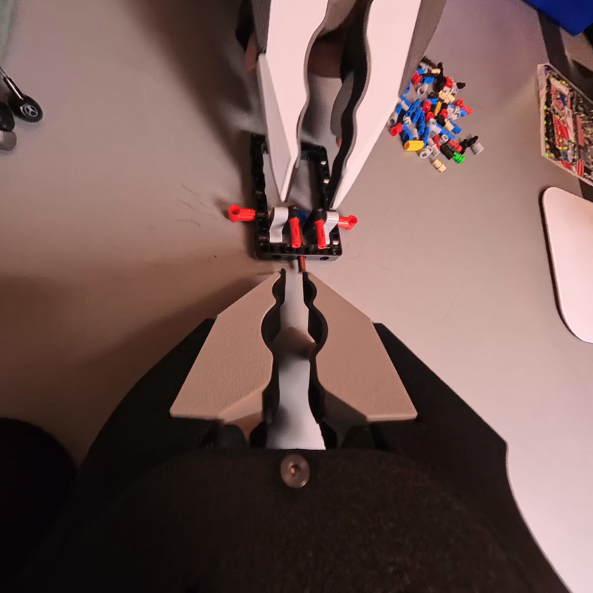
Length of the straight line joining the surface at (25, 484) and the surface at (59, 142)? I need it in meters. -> around 0.165 meters
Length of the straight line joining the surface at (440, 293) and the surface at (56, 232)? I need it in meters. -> around 0.249 meters
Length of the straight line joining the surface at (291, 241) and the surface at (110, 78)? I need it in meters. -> around 0.151 meters
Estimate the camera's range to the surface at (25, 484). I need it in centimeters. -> around 9.4 centimeters
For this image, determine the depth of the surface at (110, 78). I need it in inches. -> around 6.1 inches
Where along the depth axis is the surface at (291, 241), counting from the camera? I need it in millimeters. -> around 157 millimeters
